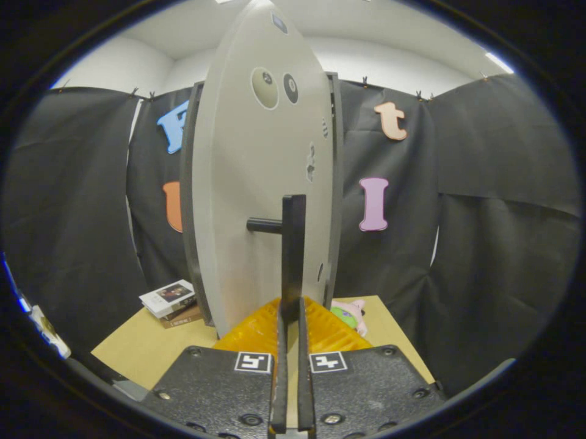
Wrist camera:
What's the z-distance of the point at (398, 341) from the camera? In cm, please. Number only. 24.9
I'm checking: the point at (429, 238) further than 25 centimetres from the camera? Yes
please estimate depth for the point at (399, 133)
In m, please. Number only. 0.409
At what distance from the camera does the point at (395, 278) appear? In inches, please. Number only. 19.0
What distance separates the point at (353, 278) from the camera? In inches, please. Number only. 19.3
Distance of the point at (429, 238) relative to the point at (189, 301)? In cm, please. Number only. 61.5
